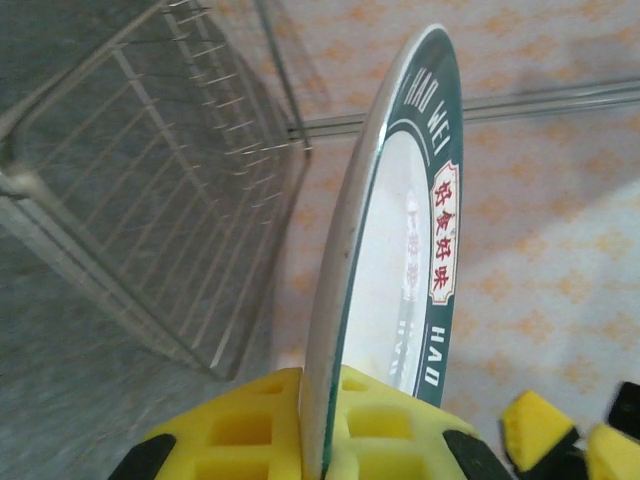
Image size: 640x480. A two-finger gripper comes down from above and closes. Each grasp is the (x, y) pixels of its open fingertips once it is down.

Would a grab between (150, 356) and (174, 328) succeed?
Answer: Yes

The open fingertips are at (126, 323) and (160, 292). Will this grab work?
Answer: No

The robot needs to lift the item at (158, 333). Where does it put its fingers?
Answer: [[152, 369], [176, 305]]

